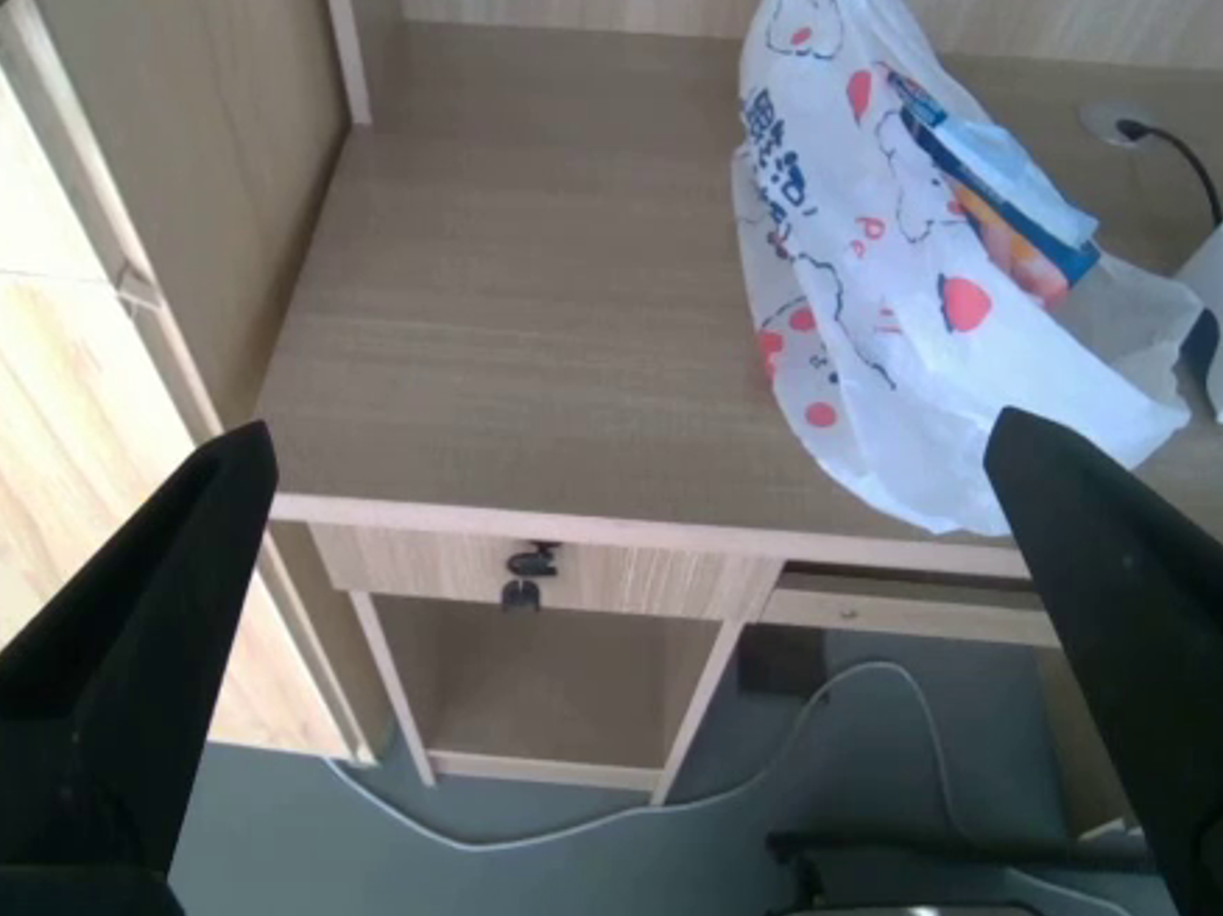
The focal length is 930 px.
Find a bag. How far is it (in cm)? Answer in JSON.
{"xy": [864, 300], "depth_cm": 49.1}
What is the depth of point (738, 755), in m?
1.14
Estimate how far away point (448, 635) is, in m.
1.09
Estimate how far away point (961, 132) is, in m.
0.45
